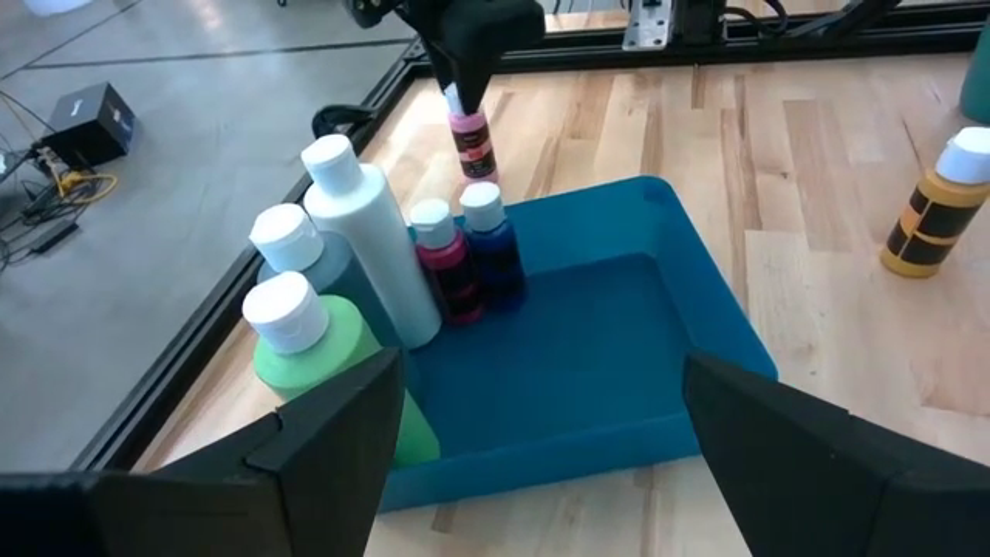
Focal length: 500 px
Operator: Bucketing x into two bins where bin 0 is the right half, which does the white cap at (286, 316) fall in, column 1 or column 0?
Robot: column 1
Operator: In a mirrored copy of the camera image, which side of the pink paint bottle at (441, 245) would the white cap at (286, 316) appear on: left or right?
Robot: right
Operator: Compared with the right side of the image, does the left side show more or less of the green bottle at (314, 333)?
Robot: more
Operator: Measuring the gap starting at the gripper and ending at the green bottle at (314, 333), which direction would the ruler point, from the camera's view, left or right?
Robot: left
